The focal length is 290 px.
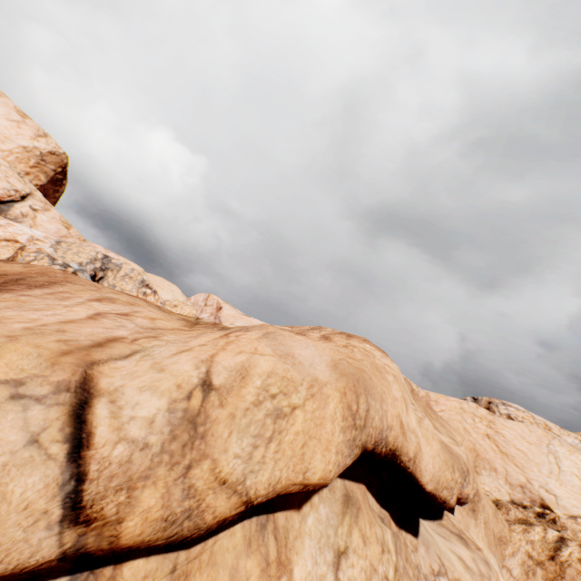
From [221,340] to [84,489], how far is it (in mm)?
3037

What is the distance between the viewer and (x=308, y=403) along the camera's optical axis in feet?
15.4

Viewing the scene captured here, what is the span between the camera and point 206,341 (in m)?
5.63

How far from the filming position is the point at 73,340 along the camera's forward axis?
4082 mm

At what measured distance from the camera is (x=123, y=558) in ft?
10.6

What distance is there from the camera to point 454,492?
6465 millimetres

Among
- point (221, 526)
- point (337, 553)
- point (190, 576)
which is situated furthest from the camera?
point (337, 553)

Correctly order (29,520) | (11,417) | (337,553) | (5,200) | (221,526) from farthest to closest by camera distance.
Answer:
1. (5,200)
2. (337,553)
3. (221,526)
4. (11,417)
5. (29,520)

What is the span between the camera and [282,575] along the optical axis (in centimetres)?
372

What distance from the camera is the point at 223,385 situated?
439 centimetres

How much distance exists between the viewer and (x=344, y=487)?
18.1ft

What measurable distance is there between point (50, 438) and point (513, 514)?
60.6 ft

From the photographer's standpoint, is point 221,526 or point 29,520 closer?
point 29,520

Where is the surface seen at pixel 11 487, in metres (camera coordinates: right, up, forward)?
(-2.57, -1.82, 2.68)

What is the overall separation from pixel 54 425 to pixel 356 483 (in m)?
5.53

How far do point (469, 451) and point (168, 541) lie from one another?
92.6 ft

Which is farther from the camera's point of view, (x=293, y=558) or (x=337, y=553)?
(x=337, y=553)

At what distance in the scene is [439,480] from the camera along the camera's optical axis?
20.7 ft

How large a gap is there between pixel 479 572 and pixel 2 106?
7984cm

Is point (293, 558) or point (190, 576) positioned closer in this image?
point (190, 576)

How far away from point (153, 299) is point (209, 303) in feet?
44.9

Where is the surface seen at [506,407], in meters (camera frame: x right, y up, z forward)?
(53.48, -28.94, 72.06)

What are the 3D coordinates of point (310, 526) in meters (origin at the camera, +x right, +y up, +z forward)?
(0.32, -3.84, 4.73)
